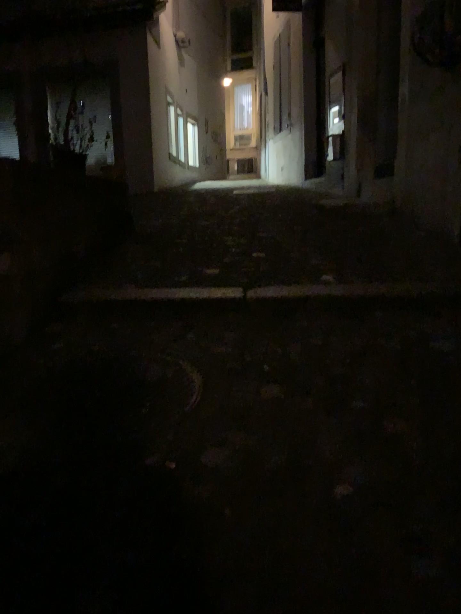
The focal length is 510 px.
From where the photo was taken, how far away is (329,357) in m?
2.31

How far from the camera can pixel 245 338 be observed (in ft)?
8.22

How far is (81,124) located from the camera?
14.4 ft

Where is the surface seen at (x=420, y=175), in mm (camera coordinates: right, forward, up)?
(1636, 4379, 1075)

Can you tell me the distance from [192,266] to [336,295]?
106 cm

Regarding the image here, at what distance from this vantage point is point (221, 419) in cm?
187

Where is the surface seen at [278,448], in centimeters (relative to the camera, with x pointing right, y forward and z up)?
(17, 172, -50)

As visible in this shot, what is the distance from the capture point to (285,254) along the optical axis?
3.87m

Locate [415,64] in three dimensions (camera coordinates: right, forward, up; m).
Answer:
(1.55, 4.27, 1.97)

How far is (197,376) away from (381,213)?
3.41 metres

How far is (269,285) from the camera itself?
10.3 feet

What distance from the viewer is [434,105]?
410 cm

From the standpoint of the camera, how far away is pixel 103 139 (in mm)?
4457

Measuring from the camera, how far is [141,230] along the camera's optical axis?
457 centimetres
